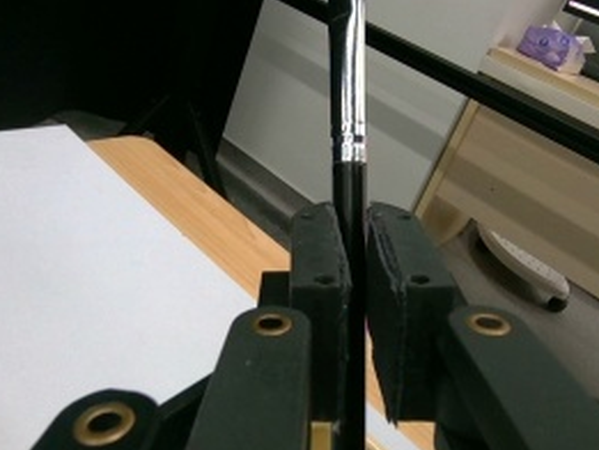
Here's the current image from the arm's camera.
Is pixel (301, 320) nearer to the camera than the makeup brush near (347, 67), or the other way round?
That would be pixel (301, 320).
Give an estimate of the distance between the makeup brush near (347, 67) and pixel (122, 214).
Close to 37.4 cm.
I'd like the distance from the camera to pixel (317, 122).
The camera is 159.8 cm from pixel (317, 122).
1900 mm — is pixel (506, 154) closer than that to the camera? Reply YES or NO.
YES
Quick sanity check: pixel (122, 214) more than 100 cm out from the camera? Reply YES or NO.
NO
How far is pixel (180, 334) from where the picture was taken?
34.1 cm from the camera.
